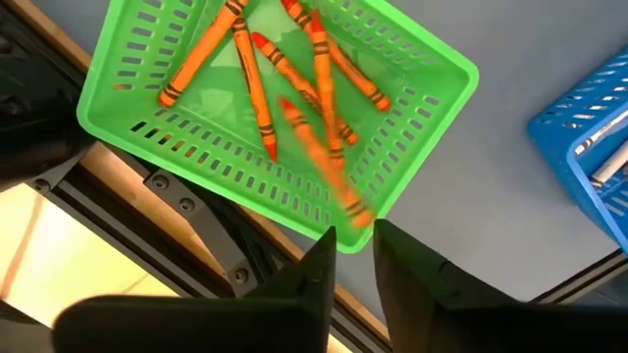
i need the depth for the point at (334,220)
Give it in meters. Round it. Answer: 0.19m
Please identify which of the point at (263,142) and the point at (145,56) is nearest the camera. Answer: the point at (145,56)
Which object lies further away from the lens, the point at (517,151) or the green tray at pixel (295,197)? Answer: the point at (517,151)
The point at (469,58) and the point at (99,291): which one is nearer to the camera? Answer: the point at (469,58)
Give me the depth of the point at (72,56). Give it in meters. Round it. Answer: 0.18m
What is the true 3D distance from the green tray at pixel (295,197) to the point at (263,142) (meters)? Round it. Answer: 0.04m
